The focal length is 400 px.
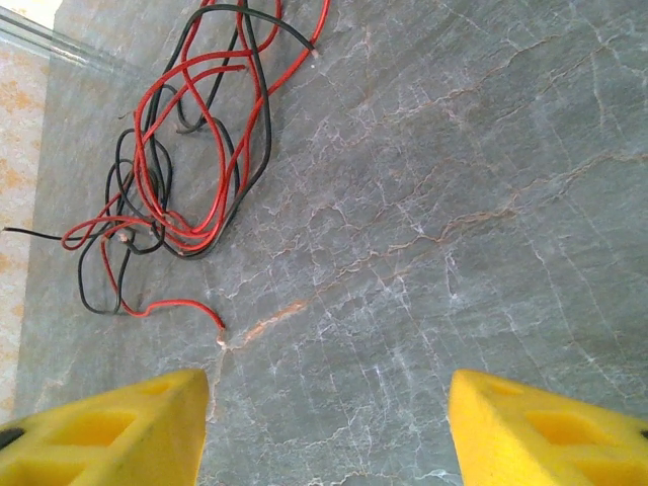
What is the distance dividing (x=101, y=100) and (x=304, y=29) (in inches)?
13.16

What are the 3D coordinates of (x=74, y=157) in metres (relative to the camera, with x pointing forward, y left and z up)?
(0.496, 0.321, 0.104)

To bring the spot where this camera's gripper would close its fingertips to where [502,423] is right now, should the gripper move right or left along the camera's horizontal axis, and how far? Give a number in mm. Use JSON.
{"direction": "right", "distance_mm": 29}

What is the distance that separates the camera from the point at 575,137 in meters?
0.133

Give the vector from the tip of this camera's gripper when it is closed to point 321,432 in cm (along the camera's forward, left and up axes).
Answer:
(9.6, 0.4, -5.7)

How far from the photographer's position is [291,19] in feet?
0.794

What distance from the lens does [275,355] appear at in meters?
0.216

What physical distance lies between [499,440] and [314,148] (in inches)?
6.84

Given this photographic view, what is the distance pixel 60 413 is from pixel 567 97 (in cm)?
16.7

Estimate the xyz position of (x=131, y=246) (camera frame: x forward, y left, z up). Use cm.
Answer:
(34.5, 17.3, -0.6)

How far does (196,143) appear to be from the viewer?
299mm

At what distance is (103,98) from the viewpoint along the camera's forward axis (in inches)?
17.70

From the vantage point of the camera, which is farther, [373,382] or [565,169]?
[373,382]

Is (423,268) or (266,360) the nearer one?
(423,268)

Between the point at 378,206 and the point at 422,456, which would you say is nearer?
the point at 422,456

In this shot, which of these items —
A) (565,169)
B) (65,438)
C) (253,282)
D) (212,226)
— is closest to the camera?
(65,438)

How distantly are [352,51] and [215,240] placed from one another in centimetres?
13.9

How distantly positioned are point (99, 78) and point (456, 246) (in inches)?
19.32

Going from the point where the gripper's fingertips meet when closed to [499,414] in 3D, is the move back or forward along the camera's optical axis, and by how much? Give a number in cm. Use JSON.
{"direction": "back", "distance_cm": 2.4}

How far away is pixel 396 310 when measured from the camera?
17.1 centimetres

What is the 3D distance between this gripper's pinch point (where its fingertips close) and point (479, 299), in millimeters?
79

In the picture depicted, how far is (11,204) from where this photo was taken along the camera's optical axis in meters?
0.644

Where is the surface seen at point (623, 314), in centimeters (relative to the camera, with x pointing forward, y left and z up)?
(11.9, -9.0, -2.3)

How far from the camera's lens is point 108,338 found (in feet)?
1.193

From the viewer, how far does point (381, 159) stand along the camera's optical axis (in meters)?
0.185

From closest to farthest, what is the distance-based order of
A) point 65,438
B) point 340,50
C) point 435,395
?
point 65,438 < point 435,395 < point 340,50

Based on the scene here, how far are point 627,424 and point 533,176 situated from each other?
95 mm
